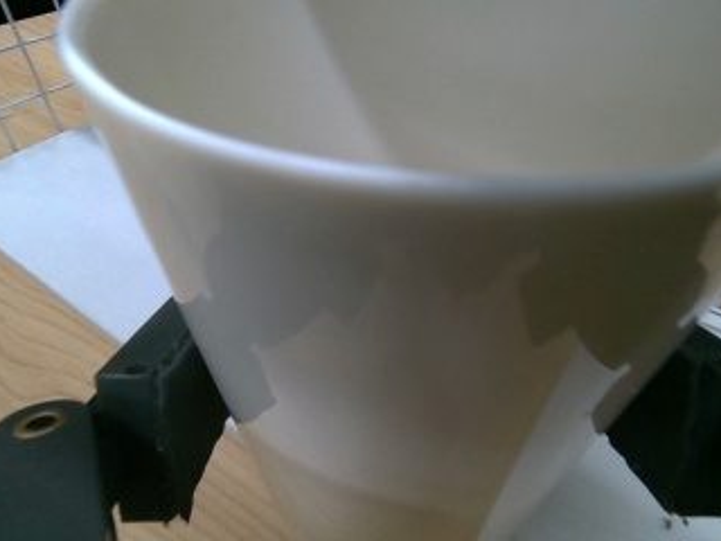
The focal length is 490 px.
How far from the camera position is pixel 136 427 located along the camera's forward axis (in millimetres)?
67

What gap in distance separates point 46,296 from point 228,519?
0.132 m

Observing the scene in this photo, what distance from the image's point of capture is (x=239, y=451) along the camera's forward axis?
170 mm

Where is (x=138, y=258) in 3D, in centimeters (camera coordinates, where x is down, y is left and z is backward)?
(-0.5, 9.6, -21.2)

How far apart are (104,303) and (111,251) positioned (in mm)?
30

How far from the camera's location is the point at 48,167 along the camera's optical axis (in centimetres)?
25.6

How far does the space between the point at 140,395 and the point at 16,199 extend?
0.226m

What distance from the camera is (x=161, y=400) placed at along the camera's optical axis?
2.60 inches

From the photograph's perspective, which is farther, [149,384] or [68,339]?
[68,339]

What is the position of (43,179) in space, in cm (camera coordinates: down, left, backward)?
(-4.7, 16.3, -25.0)

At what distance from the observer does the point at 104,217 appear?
0.753ft

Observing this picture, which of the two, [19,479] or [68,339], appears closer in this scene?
[19,479]

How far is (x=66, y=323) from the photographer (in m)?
0.205

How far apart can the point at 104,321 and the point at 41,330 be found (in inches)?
1.44

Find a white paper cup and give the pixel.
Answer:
(424,339)

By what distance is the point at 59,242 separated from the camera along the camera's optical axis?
0.217 metres

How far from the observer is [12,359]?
0.192 metres
